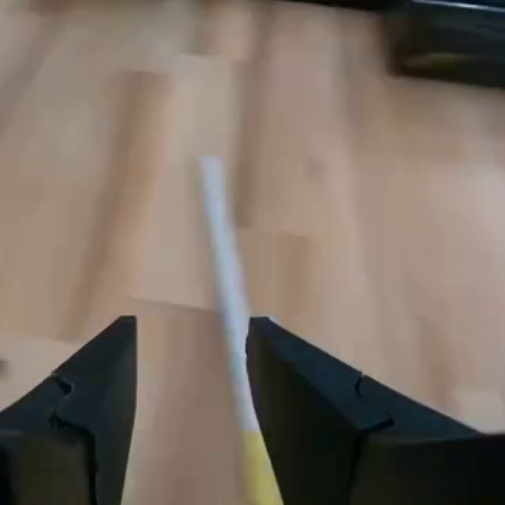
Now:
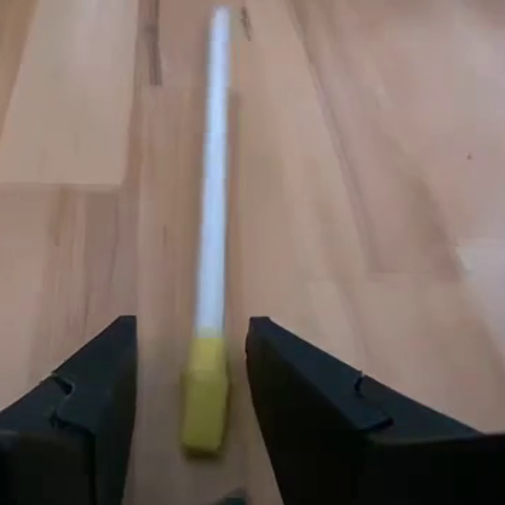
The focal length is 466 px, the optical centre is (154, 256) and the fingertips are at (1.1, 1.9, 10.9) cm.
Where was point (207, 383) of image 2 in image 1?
[262, 464]
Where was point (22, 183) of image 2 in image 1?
[149, 300]
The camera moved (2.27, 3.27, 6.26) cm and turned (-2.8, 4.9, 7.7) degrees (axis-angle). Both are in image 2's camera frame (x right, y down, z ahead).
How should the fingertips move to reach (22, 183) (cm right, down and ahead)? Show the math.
Match in image 1: (149, 300)
Lens distortion: small
Without the rotation = (149, 300) rotated by (2.8, -4.9, -7.7) degrees = (114, 280)
Shift in y = 280 - 183 = 97 px
Pixels from centre = 280 - 256 = 24 px
Depth = (focal length * move down - pixels from centre * move ahead) / shift = (466 * 3.27 - 24 * 6.26) / 97 = (1523.82 - 150.24) / 97 = 1373.58 / 97 = 14.2 cm
Right of the camera = (x - centre x) * depth / focal length = (22 - 154) * 14.2 / 466 = -4.0 cm
Down from the camera = (y - centre y) * depth / focal length = (183 - 256) * 14.2 / 466 = -2.2 cm
From the fingertips = (right, down, depth) - fingertips = (-4.0, -2.2, 14.2) - (1.1, 1.9, 10.9) = (-5.1, -4.1, 3.3) cm
If I closed now, would that point be between the fingertips? no
